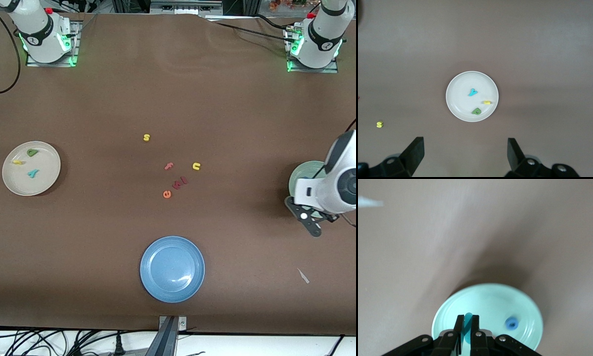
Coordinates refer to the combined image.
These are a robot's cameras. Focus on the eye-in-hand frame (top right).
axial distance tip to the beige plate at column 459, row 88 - 38.7 centimetres
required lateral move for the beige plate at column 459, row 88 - left
